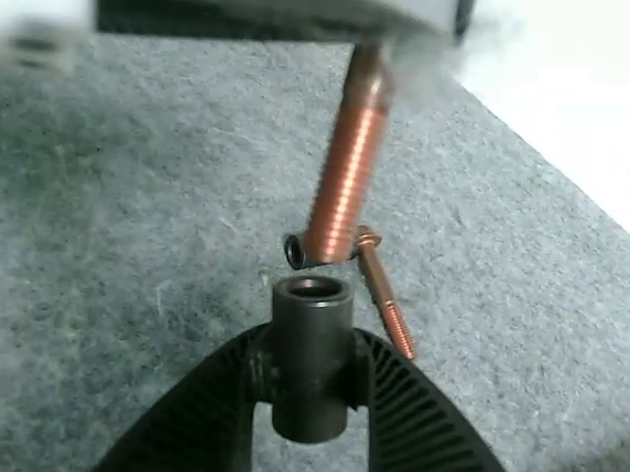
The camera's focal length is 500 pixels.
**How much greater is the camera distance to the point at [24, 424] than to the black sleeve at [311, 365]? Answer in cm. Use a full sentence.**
From the camera, the point at [24, 424] is more distant than the black sleeve at [311, 365] by 5.0cm.

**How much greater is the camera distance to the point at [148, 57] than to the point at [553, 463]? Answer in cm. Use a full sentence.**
From the camera, the point at [148, 57] is more distant than the point at [553, 463] by 6.7cm.

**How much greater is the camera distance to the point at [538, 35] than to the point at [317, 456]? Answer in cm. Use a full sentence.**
From the camera, the point at [538, 35] is more distant than the point at [317, 456] by 22.2cm.

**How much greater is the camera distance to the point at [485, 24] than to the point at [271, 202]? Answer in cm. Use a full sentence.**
From the camera, the point at [485, 24] is more distant than the point at [271, 202] by 17.0cm.

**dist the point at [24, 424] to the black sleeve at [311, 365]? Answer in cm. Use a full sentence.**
The black sleeve at [311, 365] lies at a distance from the point at [24, 424] of about 10.8cm.

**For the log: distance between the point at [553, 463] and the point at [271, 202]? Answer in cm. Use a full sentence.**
The 3D distance between the point at [553, 463] and the point at [271, 202] comes to 19.2cm.

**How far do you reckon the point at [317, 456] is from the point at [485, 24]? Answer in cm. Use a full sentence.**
The segment joining the point at [317, 456] and the point at [485, 24] has a length of 39.6cm.

